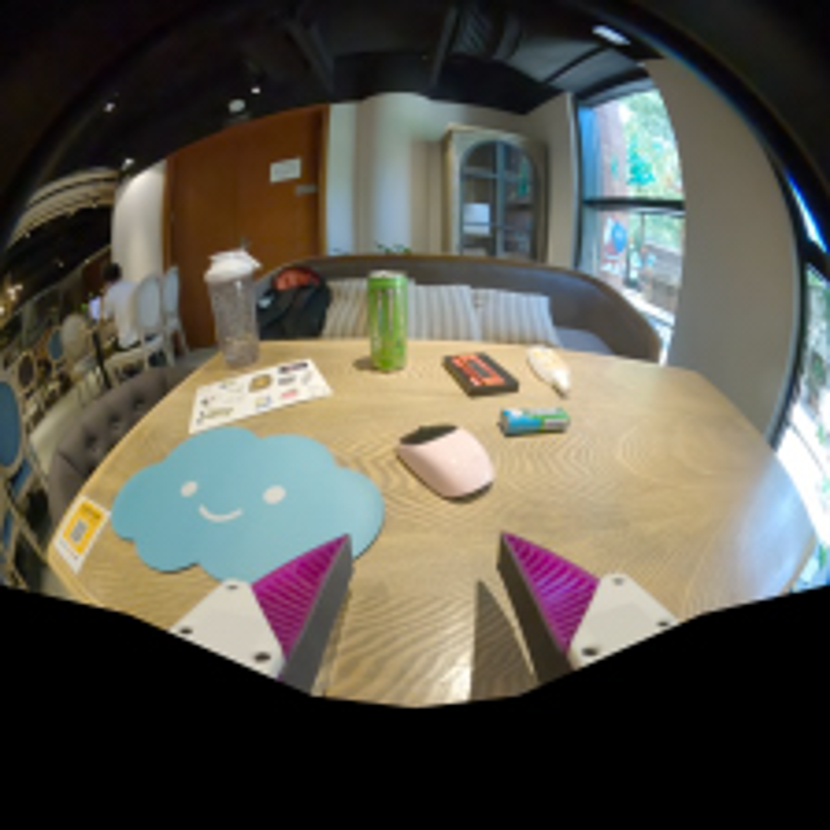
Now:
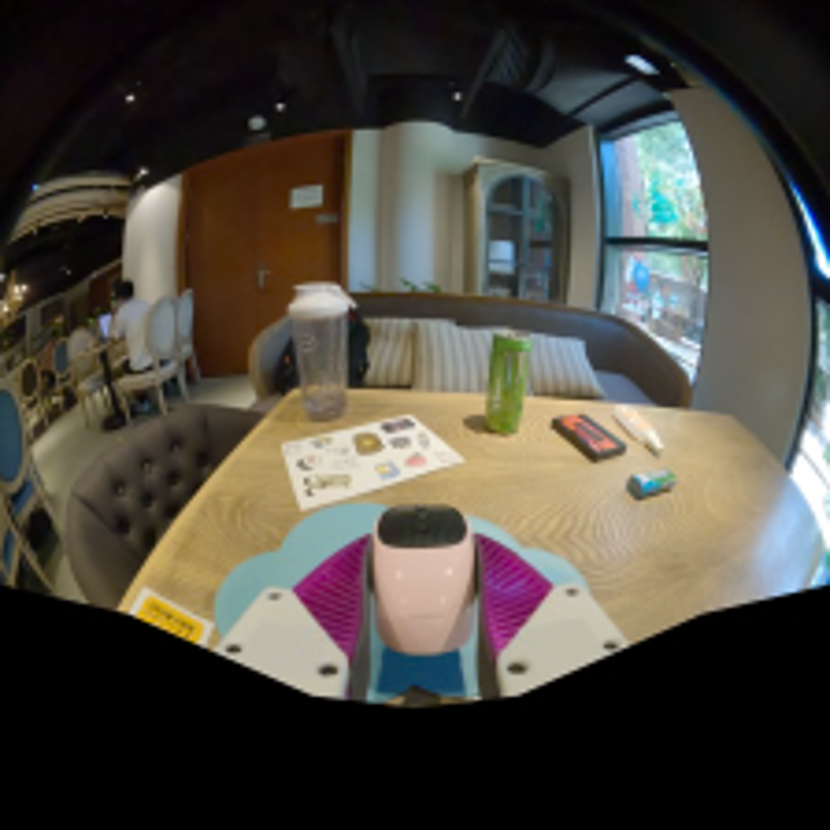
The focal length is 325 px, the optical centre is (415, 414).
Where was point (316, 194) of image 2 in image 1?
[294, 167]
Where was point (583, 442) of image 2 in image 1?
[465, 378]
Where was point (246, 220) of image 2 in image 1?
[227, 197]
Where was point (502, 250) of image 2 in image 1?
[477, 212]
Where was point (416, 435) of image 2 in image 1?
[304, 374]
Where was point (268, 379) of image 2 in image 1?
hidden
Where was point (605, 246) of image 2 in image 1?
[583, 207]
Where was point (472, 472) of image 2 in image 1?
[333, 403]
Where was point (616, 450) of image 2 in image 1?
[504, 386]
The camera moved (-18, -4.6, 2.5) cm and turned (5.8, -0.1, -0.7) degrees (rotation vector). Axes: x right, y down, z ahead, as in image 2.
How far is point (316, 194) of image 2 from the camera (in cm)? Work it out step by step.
In image 1: (294, 167)
Lens distortion: too large to triangulate
Depth ≈ 239.4 cm
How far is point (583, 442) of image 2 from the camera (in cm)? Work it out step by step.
In image 1: (465, 378)
Lens distortion: too large to triangulate
Depth ≈ 44.0 cm
